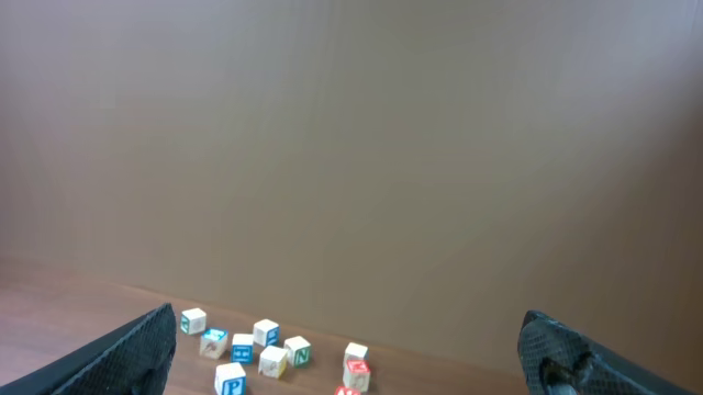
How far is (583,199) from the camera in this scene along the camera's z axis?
552mm

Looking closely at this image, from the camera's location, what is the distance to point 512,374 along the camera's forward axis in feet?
1.955

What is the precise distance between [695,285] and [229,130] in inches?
31.38

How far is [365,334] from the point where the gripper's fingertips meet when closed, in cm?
59.0

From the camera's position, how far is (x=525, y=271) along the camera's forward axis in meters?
0.580

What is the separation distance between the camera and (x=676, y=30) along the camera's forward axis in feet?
1.655

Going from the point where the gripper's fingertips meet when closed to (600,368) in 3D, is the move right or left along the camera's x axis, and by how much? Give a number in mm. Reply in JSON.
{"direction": "right", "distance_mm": 47}

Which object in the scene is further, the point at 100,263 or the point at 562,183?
the point at 100,263

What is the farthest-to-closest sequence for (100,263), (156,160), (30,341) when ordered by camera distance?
(100,263)
(156,160)
(30,341)

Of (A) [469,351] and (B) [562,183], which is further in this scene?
(A) [469,351]

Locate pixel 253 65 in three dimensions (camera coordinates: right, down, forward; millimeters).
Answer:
(-170, -234, 635)

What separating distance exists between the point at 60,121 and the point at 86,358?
87.9 centimetres

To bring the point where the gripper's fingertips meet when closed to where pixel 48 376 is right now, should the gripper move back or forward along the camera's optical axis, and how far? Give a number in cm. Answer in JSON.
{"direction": "back", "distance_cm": 3.5}

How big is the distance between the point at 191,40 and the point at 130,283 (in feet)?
1.654

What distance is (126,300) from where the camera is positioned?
2.187 ft

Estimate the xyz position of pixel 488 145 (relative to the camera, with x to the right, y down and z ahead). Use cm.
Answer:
(22.5, -8.2, 57.2)

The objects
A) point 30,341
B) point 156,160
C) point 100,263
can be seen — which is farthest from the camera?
point 100,263

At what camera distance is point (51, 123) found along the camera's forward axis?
735 mm

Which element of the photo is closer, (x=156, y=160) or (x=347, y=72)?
(x=347, y=72)

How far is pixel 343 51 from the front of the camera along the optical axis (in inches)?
23.66

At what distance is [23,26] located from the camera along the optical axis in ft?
2.372

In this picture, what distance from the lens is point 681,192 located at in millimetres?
525

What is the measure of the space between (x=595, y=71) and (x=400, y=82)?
29.2 centimetres

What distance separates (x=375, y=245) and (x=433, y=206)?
0.120 meters

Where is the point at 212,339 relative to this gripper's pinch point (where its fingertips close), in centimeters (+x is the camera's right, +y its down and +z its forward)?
(-20.0, 17.7, 42.9)

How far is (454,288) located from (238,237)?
40.1 cm

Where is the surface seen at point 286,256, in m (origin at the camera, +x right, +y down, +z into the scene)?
(-0.115, 0.111, 0.660)
